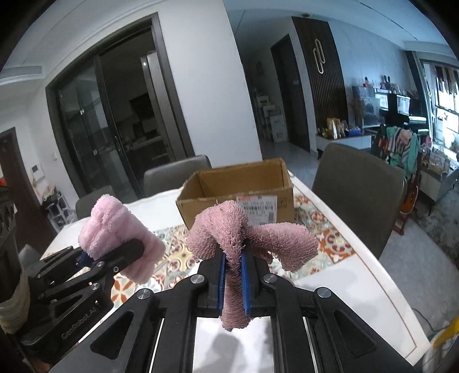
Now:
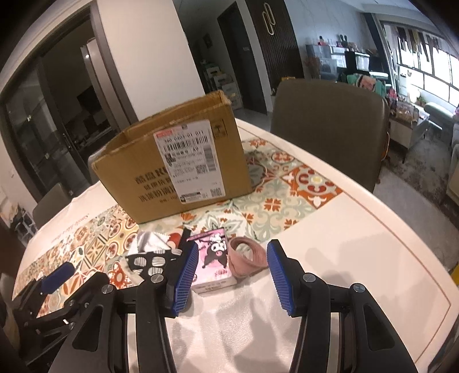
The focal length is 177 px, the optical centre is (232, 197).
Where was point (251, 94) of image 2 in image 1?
[297, 129]
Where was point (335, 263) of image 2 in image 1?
hidden
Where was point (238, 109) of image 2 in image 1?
[283, 142]
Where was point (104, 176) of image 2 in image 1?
[186, 213]
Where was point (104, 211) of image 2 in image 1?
[163, 229]
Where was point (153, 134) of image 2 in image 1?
[236, 196]
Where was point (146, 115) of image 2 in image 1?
[199, 138]
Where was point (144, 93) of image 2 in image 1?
[200, 117]
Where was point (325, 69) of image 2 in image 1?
[368, 108]
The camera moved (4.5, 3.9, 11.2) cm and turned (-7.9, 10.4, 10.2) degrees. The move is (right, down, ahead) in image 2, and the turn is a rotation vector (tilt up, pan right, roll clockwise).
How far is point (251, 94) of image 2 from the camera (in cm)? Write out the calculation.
In image 1: (297, 129)
Lens distortion: too large to triangulate
Estimated depth ≈ 279.8 cm
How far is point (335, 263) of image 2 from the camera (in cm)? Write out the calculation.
In image 1: hidden, so can't triangulate
Estimated depth ≈ 16.5 cm
